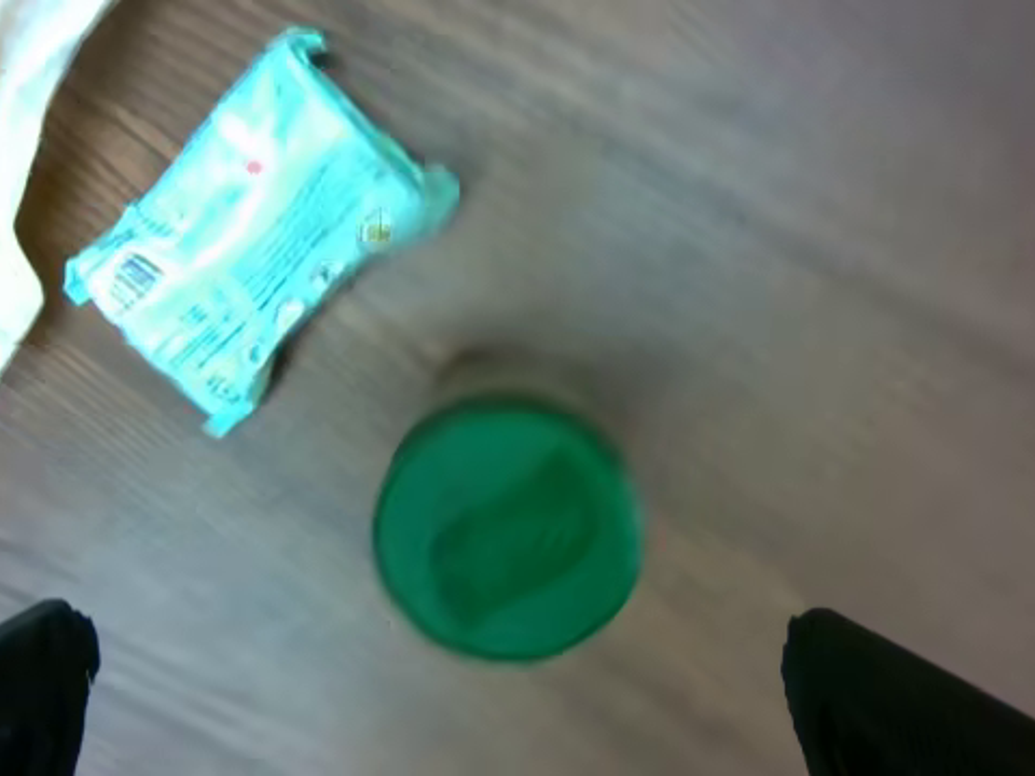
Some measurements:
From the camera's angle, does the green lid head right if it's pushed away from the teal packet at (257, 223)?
yes
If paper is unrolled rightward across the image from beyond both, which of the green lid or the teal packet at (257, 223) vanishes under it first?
the teal packet
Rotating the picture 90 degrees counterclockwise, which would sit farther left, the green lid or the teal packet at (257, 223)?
the teal packet
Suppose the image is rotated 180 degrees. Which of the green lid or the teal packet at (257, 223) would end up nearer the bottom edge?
the teal packet
